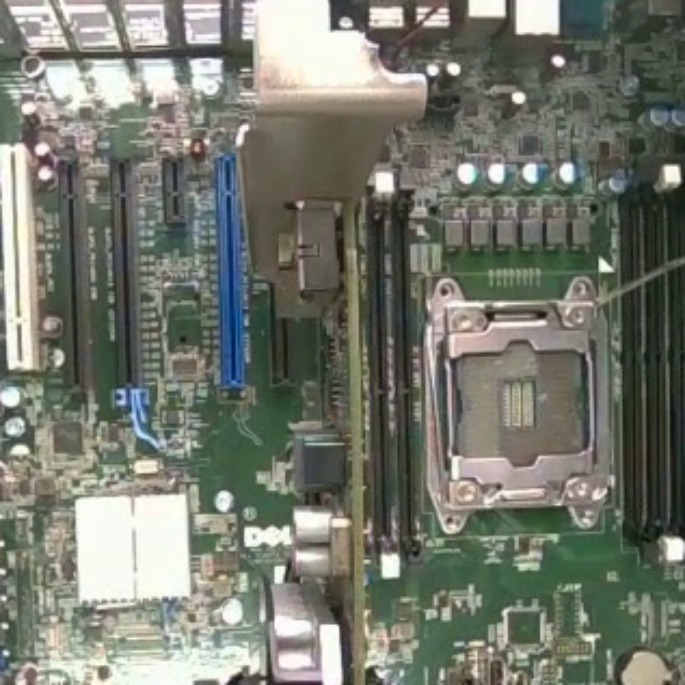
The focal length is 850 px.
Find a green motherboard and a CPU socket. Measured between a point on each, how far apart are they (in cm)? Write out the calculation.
Green motherboard: pixel (502, 619), depth ≈ 35.1 cm
CPU socket: pixel (517, 377), depth ≈ 34.5 cm
Difference in the image plane ≈ 10.0 cm
Depth difference = 35.1 − 34.5 = 0.6 cm
Total distance = √(difference in the image plane² + depth difference²) = √(10.0² + 0.6²) = 10.0 cm
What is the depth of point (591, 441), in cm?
34.7
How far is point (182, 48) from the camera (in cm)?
33.5
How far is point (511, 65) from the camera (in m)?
0.341
